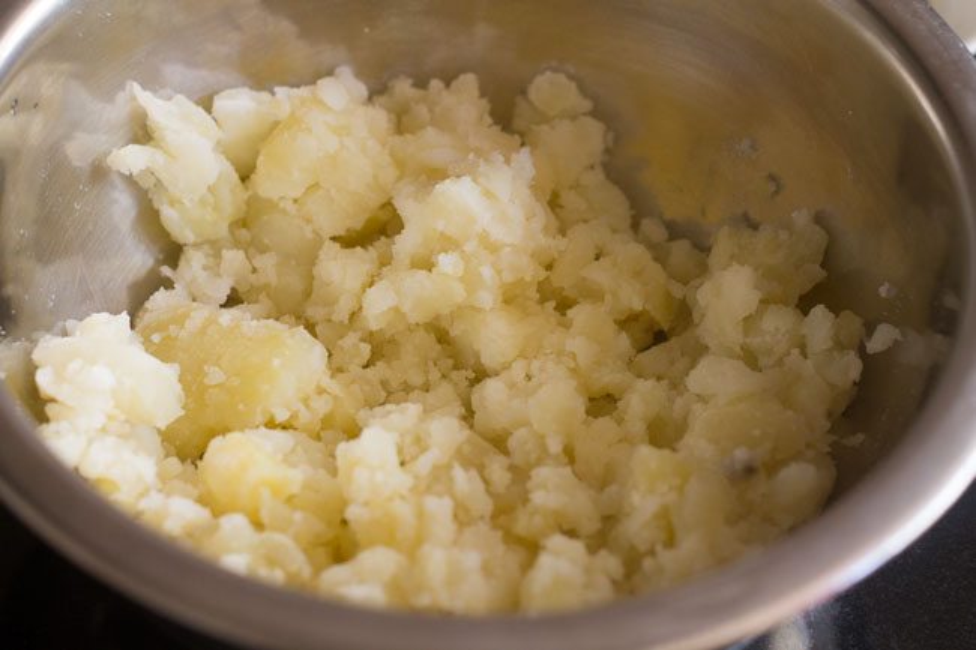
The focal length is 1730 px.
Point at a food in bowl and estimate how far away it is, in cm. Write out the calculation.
Pixel: (448, 356)
Edge pixels: (45, 338), (844, 404)
Span in the image = sqrt((844 - 45)^2 + (404 - 338)^2) = 802 px
True span: about 16.0 cm
Depth = focal length * true span / span in the image = 1730 * 16.0 / 802 = 34.5 cm
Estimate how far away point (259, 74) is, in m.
0.38
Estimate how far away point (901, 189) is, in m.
0.34
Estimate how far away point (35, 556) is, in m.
0.35
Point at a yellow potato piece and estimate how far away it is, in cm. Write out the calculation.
Pixel: (231, 370)
Edge pixels: (146, 349), (320, 385)
Span in the image = sqrt((320 - 146)^2 + (385 - 349)^2) = 178 px
True span: about 3.5 cm
Depth = focal length * true span / span in the image = 1730 * 3.5 / 178 = 34.0 cm
